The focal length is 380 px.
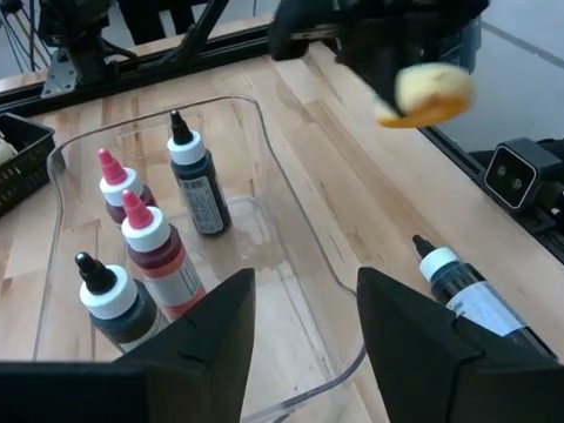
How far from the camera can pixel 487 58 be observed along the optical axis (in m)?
2.147

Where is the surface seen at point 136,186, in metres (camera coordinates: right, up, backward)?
(-0.105, 0.018, -0.273)

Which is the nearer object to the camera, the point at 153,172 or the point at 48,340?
the point at 48,340

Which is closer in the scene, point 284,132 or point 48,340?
point 48,340

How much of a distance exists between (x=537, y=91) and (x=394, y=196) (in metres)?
1.976

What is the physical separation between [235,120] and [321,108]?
0.111 meters

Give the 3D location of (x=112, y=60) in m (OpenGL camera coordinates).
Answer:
(-0.270, 0.240, -0.598)

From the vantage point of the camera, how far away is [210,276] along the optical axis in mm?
324

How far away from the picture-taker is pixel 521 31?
7.661ft

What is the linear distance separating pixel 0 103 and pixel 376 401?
26.11 inches

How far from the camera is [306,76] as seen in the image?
0.552 meters

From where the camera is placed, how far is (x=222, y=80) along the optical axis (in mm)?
572

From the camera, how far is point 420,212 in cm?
34.9

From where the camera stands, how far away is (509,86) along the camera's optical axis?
1931 millimetres

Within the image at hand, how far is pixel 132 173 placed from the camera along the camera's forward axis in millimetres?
275

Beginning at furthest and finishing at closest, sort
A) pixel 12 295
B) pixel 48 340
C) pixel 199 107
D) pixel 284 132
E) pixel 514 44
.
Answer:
pixel 514 44 → pixel 199 107 → pixel 284 132 → pixel 12 295 → pixel 48 340

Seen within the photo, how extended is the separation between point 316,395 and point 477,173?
0.860ft

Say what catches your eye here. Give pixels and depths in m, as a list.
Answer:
- donut [427, 95]: 0.289 m
